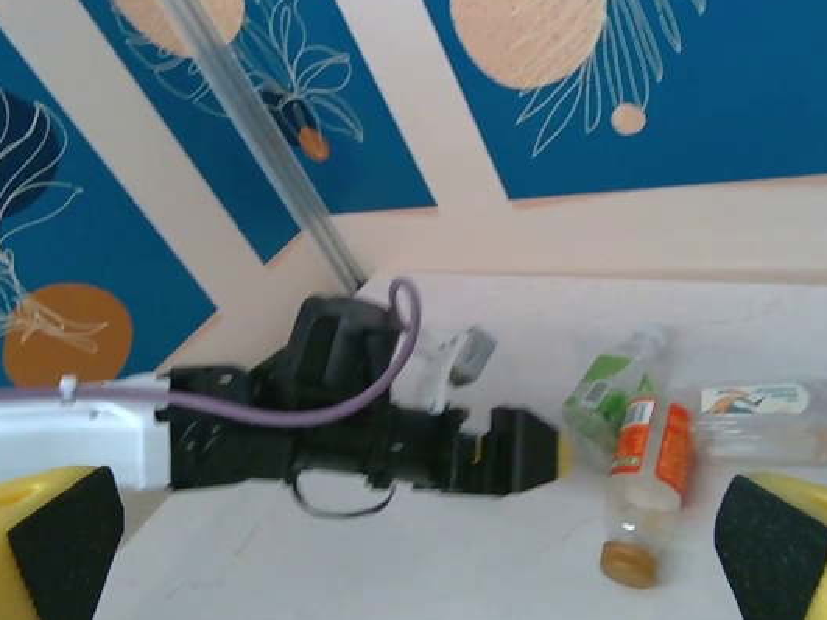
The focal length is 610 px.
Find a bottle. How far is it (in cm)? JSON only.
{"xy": [653, 458], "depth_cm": 49.6}
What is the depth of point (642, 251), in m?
0.74
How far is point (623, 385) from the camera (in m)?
0.58
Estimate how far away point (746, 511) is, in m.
0.09
